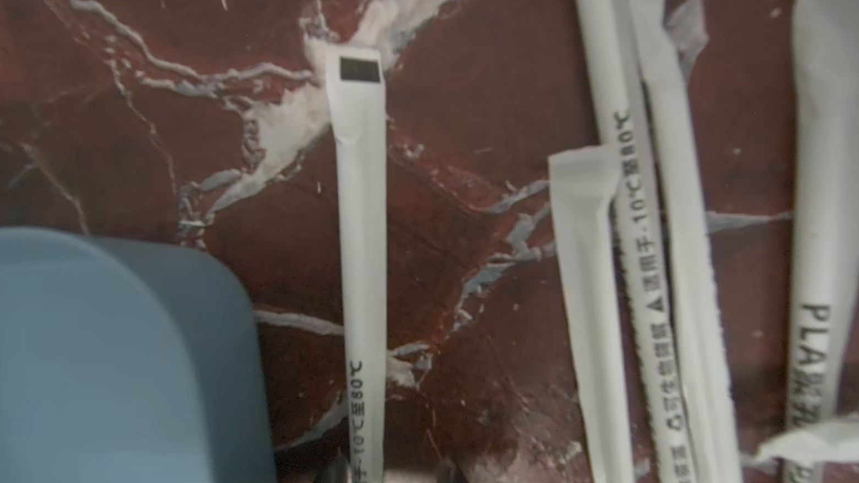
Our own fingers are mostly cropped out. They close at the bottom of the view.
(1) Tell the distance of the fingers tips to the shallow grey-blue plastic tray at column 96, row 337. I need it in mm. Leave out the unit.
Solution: 90
